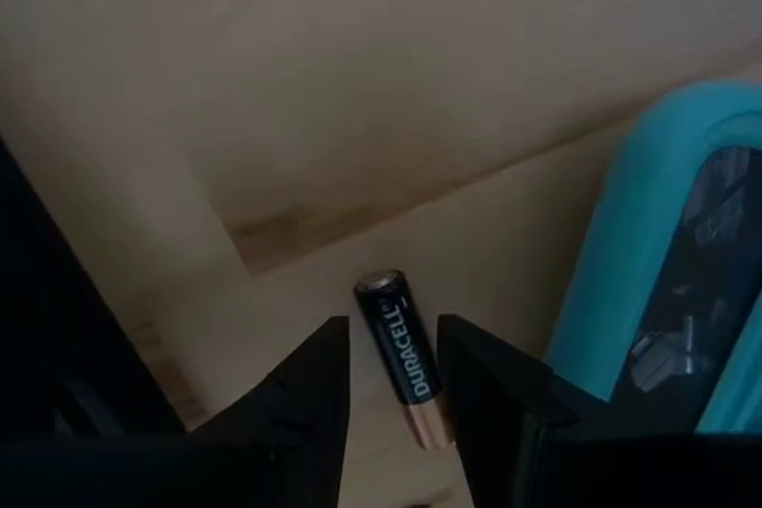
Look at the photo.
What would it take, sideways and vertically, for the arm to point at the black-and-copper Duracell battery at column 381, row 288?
Left by 0.001 m, up by 0.006 m.

